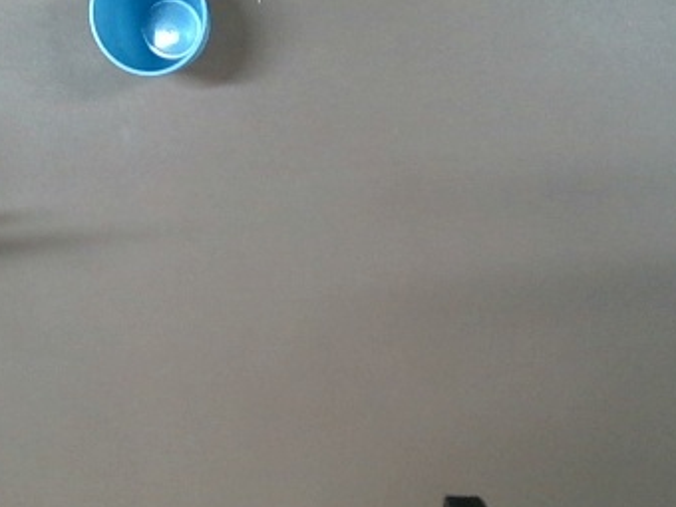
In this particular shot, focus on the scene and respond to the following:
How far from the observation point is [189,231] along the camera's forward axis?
63.1 cm

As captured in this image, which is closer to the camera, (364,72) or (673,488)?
(364,72)

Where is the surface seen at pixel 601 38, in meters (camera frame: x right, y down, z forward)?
(0.205, -0.169, 0.623)

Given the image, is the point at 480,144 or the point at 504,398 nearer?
the point at 480,144

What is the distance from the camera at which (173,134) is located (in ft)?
2.02

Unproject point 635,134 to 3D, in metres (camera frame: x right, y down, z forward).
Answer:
(0.236, -0.096, 0.639)

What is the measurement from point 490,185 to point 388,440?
23.4 centimetres

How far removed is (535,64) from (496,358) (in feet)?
0.80

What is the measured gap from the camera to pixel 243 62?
0.61m

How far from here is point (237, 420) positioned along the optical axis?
664mm

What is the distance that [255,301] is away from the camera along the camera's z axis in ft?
2.12

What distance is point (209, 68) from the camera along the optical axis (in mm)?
608

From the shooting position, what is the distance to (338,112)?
2.036 ft

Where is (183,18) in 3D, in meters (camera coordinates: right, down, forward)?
(-0.121, -0.184, 0.595)

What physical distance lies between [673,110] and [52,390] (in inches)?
22.21

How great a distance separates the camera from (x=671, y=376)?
680 mm

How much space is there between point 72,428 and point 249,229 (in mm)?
236

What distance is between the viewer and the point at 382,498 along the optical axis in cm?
68.6

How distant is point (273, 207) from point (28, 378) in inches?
10.23

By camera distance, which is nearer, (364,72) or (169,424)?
(364,72)

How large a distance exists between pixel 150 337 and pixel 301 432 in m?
0.15
